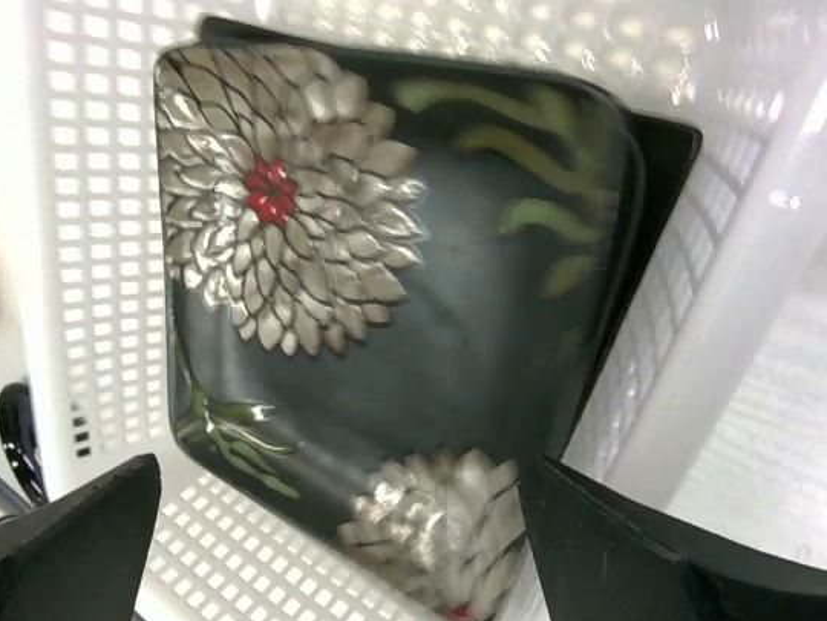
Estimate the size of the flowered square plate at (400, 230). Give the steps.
Actual span ≈ 19.7 cm
Edges: (345, 549), (409, 55)
Apparent span = sqrt((409 - 345)^2 + (549 - 55)^2) = 498 px
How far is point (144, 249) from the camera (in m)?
0.302
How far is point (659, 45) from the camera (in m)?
0.185
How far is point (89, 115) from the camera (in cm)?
24.9
